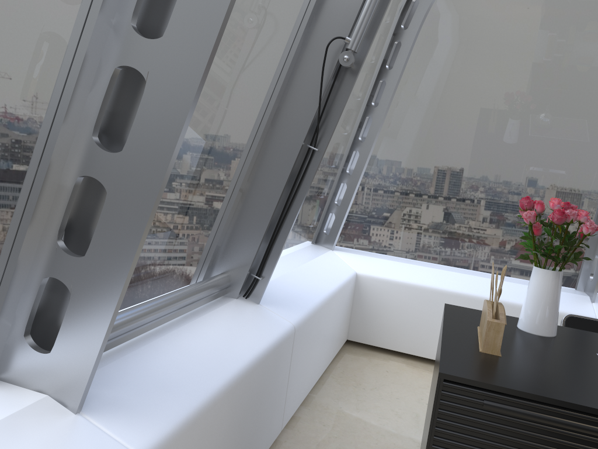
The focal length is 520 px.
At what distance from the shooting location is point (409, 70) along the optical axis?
4.10m

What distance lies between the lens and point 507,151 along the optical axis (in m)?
4.07

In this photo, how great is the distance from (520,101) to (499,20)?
61 cm

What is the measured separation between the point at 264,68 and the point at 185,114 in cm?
109

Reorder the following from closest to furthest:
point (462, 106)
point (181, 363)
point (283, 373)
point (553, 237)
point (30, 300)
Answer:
point (30, 300), point (181, 363), point (553, 237), point (283, 373), point (462, 106)

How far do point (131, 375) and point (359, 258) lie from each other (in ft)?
10.0

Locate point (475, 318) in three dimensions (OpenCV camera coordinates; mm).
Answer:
(808, 433, 2376)

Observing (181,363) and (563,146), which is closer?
(181,363)

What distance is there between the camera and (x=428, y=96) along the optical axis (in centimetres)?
412

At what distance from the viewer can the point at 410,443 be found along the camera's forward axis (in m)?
2.88

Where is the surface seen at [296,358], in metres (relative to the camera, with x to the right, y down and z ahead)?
(-0.01, 0.72, 2.79)

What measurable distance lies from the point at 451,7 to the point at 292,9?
210 centimetres

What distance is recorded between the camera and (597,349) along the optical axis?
2.14 meters

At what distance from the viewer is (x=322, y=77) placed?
237cm

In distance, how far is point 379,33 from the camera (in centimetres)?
366

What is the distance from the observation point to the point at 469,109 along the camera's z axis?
4.06m

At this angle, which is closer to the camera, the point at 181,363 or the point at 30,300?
the point at 30,300

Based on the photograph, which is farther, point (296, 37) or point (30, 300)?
point (296, 37)

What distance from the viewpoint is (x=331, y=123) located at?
251cm

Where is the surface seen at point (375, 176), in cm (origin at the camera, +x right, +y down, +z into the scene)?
(67, -42, 450)

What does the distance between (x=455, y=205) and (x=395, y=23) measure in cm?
155

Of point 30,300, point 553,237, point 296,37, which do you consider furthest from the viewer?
point 296,37

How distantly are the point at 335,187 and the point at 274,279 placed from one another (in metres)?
1.59
